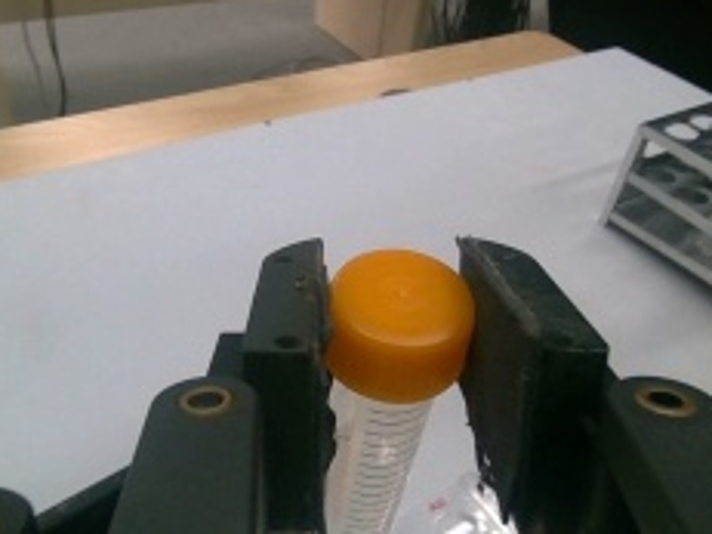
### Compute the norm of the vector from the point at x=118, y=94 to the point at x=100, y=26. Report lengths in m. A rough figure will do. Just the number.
0.49

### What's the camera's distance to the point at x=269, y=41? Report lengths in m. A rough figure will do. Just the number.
2.23

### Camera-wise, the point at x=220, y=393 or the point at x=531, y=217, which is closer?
point at x=220, y=393

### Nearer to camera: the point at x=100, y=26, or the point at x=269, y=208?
point at x=269, y=208

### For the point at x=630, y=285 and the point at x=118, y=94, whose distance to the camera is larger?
point at x=118, y=94

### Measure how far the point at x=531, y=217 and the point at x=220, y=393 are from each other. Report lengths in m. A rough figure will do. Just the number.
0.39

